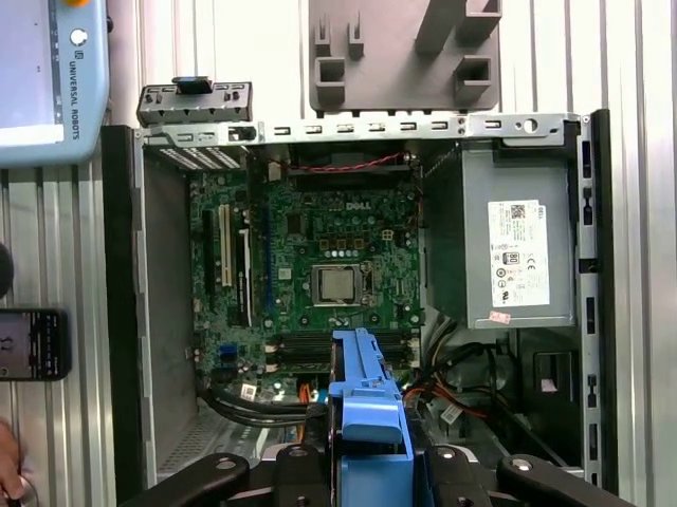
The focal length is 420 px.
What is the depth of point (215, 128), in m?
0.291
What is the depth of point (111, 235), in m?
0.292
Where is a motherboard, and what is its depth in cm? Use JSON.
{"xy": [329, 275], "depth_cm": 44.0}
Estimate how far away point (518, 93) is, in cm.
46.4
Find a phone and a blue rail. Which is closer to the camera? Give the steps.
Phone: pixel (32, 342), depth ~ 45.3 cm
Blue rail: pixel (367, 392), depth ~ 14.0 cm
Compare the depths: 14.0 < 45.3
Closer: blue rail
